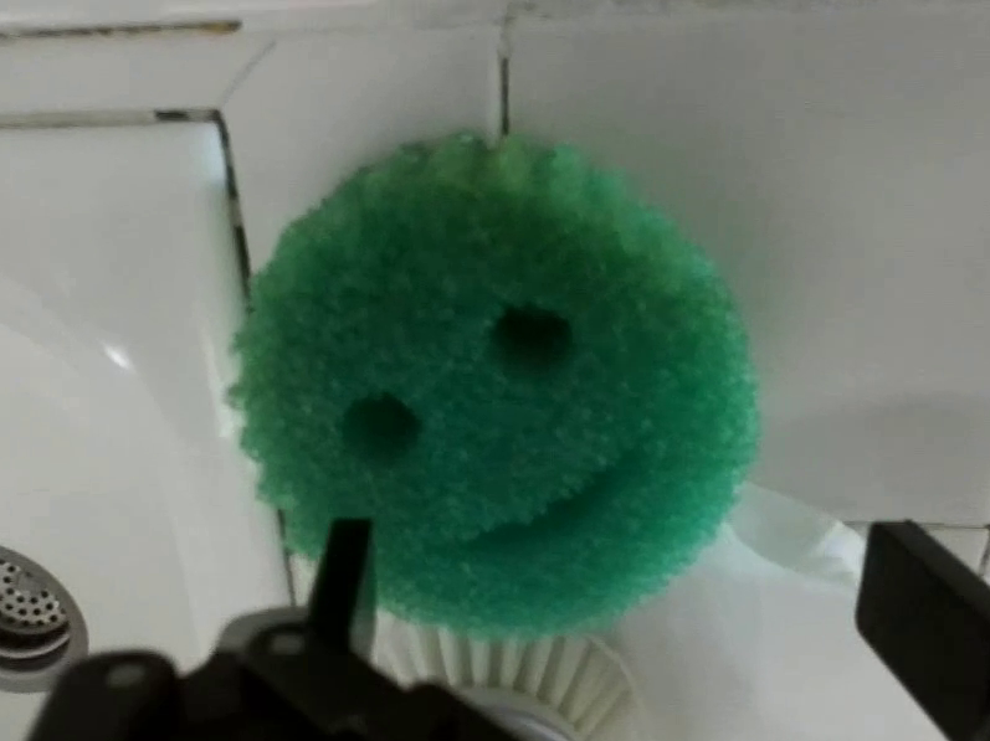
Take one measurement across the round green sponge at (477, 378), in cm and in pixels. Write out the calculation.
Actual size: about 9.7 cm
Endpoints: (273, 250), (718, 529)
Size in pixels = sqrt((718 - 273)^2 + (529 - 250)^2) = 525 px
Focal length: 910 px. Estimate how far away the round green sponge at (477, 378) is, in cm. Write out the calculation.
Depth = focal length * actual size / size in pixels = 910 * 9.7 / 525 = 16.8 cm
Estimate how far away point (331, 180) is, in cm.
18.9
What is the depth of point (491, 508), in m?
0.175
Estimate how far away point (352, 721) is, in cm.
9.2
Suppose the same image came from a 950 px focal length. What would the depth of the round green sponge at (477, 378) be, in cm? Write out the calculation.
Depth = focal length * actual size / size in pixels = 950 * 9.7 / 525 = 17.6 cm
